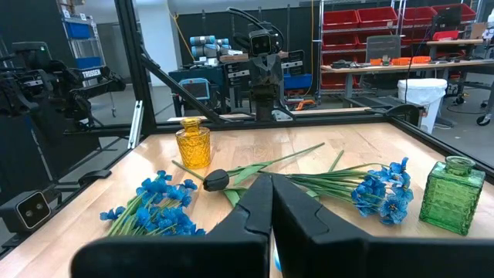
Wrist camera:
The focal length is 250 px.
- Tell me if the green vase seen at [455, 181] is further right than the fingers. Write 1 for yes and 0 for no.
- 1
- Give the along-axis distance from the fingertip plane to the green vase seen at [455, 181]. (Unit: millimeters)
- roughly 169 millimeters
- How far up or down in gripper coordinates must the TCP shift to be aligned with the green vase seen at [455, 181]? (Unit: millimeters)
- 96 millimeters down
